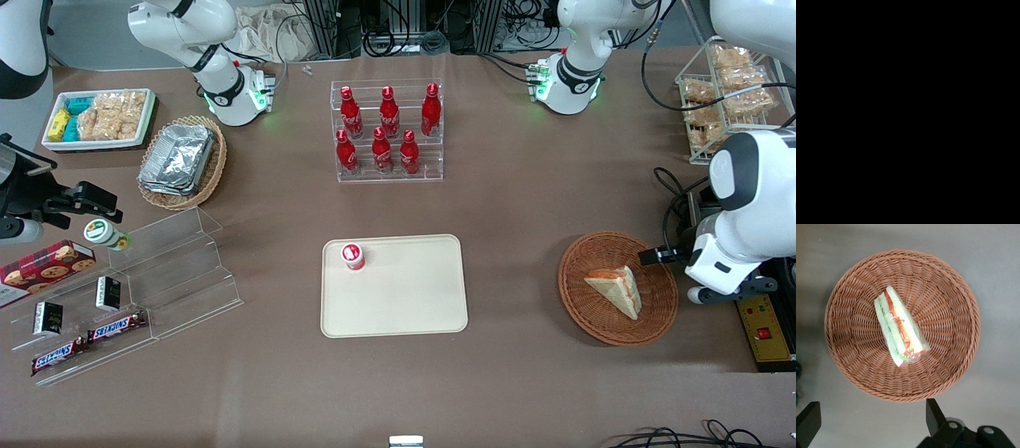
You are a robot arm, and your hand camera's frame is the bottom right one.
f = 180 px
> How far is the sandwich seen at 900,328 from where the picture was taken in cm?
28.9 cm
> Give your best guess for how wide the round reddish-brown basket seen at 950,294 is. [cm]
28.6 cm
> What depth would a depth sensor at the camera report for the round reddish-brown basket seen at 950,294 in cm?
33.9 cm
> Could you work out the distance between the round reddish-brown basket seen at 950,294 and the sandwich seen at 900,328 in cm?
12.6 cm
